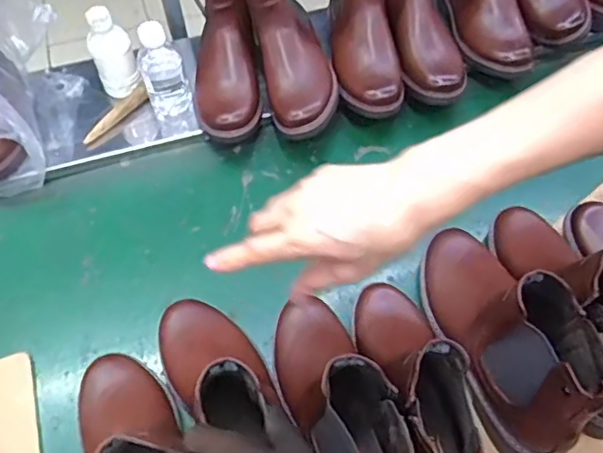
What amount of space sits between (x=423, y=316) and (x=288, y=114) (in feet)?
1.075

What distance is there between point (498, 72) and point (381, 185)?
0.576 metres

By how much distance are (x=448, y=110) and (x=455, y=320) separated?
0.384m

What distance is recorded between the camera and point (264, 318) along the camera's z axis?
67.1 cm

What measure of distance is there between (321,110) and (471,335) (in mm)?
360

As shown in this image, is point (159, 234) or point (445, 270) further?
point (159, 234)

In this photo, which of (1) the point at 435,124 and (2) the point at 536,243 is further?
(1) the point at 435,124

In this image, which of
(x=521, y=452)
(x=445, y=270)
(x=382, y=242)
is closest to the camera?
(x=382, y=242)

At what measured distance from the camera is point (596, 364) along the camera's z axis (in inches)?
18.48

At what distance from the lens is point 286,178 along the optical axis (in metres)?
0.786

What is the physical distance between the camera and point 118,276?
685 millimetres

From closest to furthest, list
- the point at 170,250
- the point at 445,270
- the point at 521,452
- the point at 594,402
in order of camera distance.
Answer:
the point at 594,402 → the point at 521,452 → the point at 445,270 → the point at 170,250

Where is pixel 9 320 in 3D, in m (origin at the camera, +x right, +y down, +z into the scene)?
(-0.396, 0.127, 0.766)

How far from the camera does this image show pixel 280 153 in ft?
2.643

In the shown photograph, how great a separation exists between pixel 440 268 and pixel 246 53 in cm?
40.9

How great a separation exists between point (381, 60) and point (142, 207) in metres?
0.385

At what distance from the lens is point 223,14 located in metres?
0.768

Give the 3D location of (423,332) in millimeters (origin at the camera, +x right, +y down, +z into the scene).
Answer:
(127, 110, 579)

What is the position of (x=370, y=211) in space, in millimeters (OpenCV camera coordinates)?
(44, -9, 349)

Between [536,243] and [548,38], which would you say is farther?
[548,38]

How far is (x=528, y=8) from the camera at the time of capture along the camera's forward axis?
0.841 m

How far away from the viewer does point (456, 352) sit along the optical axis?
0.469 m

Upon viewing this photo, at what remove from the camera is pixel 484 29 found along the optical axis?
82.7 cm
